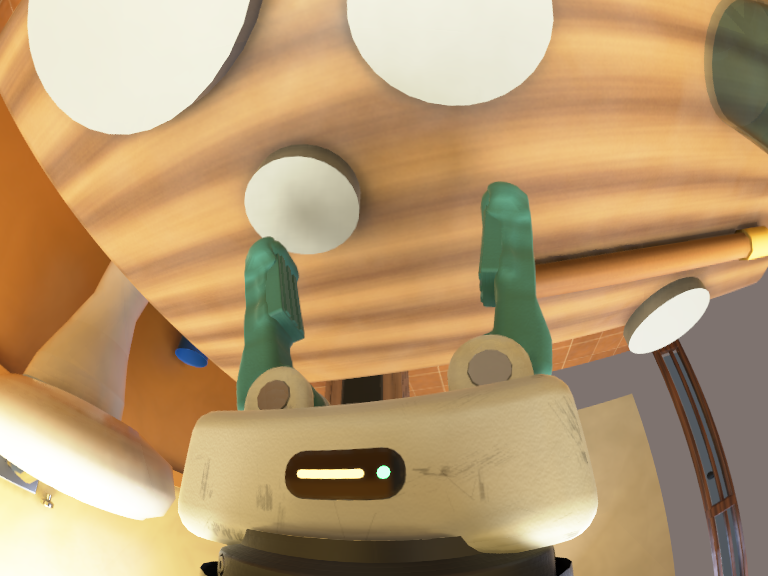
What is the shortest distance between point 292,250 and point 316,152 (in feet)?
0.18

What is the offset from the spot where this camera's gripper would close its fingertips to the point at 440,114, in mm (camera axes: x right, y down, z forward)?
(25, -54, 9)

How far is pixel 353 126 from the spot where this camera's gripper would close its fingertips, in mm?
53

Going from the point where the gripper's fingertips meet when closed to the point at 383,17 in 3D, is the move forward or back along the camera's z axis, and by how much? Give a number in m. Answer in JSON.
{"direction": "back", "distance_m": 0.033}

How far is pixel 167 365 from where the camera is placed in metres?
1.53

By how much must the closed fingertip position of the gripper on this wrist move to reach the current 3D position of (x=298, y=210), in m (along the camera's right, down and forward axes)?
(-0.040, -0.015, 0.029)

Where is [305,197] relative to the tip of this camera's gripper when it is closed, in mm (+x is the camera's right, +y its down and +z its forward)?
(-35, -20, 24)

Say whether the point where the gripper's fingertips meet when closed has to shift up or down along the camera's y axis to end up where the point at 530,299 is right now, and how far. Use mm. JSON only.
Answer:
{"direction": "down", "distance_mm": 24}

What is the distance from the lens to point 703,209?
15.4cm

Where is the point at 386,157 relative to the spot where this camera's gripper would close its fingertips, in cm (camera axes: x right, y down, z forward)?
(0.2, -3.9, 2.5)

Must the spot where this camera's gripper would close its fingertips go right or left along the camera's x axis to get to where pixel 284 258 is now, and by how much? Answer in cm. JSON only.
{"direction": "left", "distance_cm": 3.6}

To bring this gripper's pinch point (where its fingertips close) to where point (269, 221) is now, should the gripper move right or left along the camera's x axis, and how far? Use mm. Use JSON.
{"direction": "left", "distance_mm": 56}

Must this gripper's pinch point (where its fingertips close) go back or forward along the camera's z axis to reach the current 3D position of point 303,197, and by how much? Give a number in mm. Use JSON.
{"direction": "forward", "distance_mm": 24}

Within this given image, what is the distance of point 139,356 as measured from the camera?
1344 millimetres

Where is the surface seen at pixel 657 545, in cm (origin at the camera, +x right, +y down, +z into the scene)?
(250.3, 235.7, 160.7)

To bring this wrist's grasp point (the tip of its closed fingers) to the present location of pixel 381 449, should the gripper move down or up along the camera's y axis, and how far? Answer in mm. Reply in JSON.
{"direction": "down", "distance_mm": 45}

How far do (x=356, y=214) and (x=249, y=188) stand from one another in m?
0.05

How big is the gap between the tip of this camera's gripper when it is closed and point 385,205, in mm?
49

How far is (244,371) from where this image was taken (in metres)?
0.08

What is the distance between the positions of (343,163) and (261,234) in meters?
0.06
